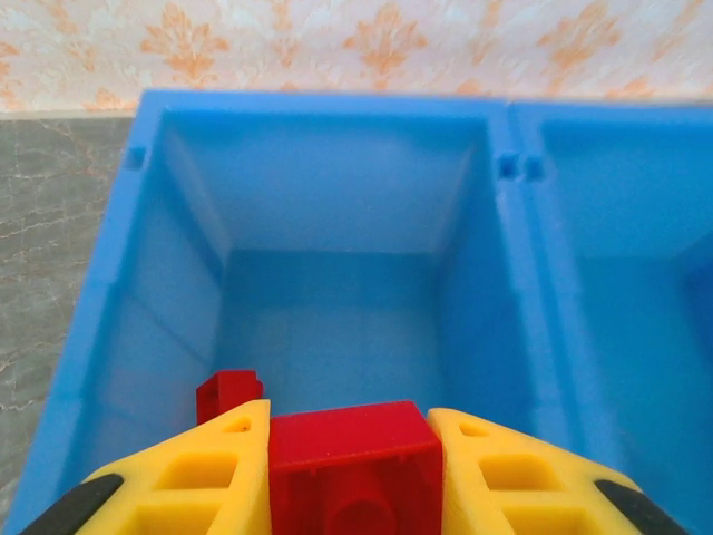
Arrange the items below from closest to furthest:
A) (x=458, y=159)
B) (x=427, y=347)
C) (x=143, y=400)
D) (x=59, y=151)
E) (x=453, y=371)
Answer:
(x=143, y=400) → (x=458, y=159) → (x=453, y=371) → (x=427, y=347) → (x=59, y=151)

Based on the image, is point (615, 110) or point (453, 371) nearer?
point (615, 110)

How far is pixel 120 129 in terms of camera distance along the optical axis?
1.040ft

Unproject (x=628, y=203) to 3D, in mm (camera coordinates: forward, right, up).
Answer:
(223, 143, 33)

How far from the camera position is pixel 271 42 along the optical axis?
0.308 m

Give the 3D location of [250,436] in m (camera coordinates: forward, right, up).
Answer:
(0.076, -0.018, -0.029)

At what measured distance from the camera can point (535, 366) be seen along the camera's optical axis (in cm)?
13.1

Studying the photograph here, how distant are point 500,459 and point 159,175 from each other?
0.520 ft

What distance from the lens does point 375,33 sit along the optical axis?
30.8cm

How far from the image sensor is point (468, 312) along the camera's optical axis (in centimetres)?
19.5

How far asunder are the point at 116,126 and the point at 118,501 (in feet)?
1.067

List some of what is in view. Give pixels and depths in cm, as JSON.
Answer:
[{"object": "red brick", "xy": [351, 437], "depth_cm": 7.5}]

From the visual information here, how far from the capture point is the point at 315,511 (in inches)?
2.79

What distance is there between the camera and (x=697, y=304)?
25.4 cm

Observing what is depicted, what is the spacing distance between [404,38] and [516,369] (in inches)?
10.33

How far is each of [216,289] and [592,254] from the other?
0.227 m

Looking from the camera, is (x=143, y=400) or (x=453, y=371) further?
(x=453, y=371)

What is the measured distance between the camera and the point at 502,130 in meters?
0.173
